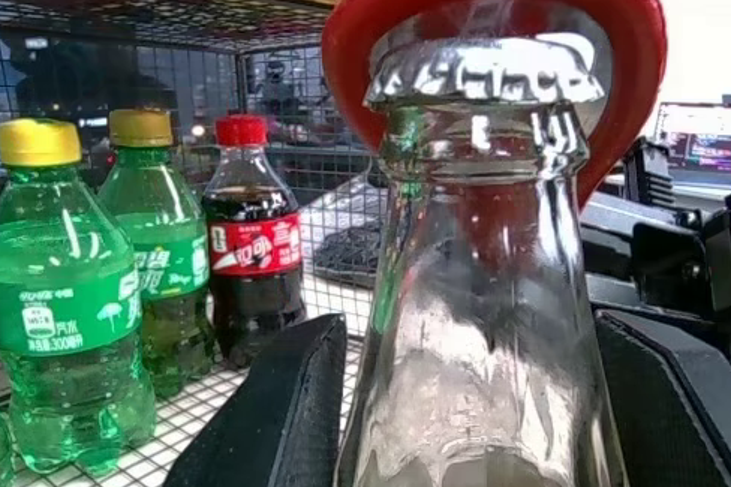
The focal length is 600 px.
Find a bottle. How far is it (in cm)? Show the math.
Pixel: (53, 256)
Endpoints: (22, 118), (103, 472)
Size in pixels = √((103 - 22)² + (472 - 118)²) = 363 px
Actual size ≈ 17.0 cm
Depth = focal length × actual size / size in pixels = 600 × 17.0 / 363 = 28.1 cm
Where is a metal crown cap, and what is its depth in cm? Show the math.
Pixel: (519, 72)
Endpoints: (374, 73), (585, 70)
Size in pixels = √((585 - 374)² + (73 - 70)²) = 211 px
Actual size ≈ 2.8 cm
Depth = focal length × actual size / size in pixels = 600 × 2.8 / 211 = 8.0 cm
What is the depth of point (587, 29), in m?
0.076
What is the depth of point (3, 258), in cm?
25.0
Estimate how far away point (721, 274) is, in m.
0.146
